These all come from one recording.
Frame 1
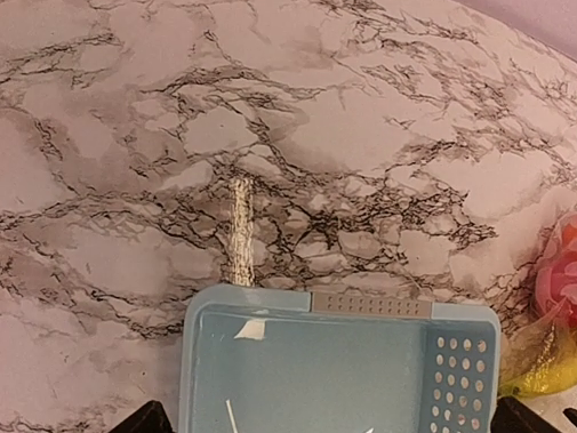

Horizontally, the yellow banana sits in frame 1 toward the right.
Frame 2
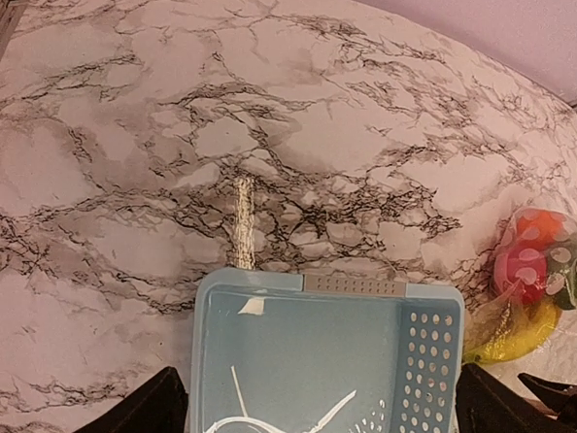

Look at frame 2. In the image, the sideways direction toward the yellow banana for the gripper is right.
